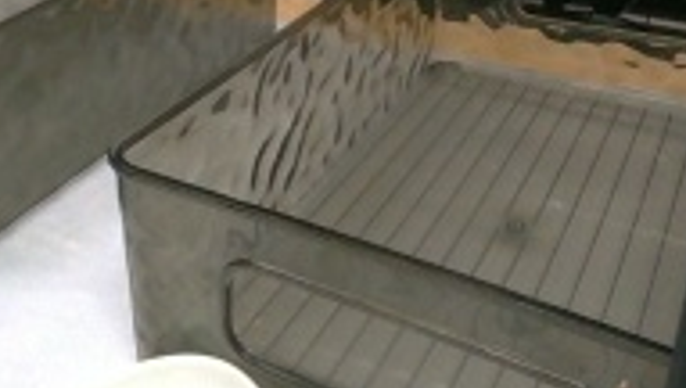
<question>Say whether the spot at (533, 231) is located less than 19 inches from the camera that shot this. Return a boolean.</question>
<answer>true</answer>
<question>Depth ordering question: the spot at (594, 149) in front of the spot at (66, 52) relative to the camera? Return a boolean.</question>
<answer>false</answer>
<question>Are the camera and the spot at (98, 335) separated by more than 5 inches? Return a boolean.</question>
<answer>true</answer>
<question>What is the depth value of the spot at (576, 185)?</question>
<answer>12.7 inches</answer>
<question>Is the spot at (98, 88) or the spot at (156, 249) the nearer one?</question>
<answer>the spot at (156, 249)</answer>
